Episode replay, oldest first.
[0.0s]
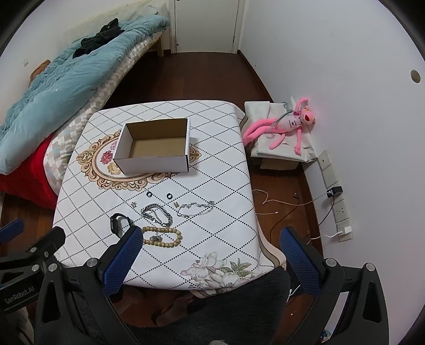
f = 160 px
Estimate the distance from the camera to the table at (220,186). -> 38.7 cm.
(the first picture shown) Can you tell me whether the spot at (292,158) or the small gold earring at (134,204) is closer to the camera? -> The small gold earring at (134,204).
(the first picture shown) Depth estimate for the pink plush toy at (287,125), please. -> 77.1 cm.
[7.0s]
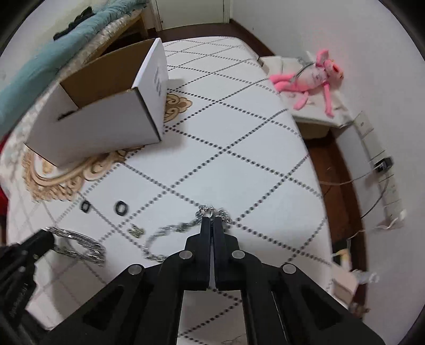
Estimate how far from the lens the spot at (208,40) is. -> 25.2 cm.
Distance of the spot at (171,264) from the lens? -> 6.9 cm.
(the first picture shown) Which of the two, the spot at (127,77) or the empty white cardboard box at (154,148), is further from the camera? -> The spot at (127,77).
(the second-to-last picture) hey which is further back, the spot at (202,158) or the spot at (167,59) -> The spot at (167,59).
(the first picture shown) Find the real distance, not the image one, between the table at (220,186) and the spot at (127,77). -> 179.0 cm.
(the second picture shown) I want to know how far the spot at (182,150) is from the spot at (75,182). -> 13.6 cm.
